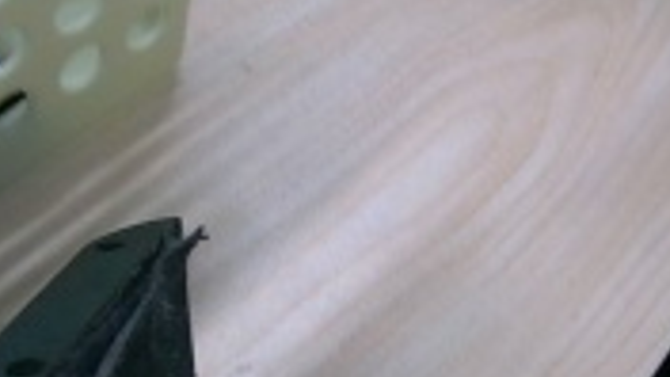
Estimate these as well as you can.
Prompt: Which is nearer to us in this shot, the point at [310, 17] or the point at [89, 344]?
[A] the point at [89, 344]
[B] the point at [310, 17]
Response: A

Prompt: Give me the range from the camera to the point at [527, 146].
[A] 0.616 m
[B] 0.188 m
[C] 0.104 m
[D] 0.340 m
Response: B

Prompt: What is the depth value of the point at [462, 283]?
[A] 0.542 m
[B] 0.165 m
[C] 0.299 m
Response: B

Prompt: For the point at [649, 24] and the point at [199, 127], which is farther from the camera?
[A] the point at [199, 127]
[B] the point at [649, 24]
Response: B

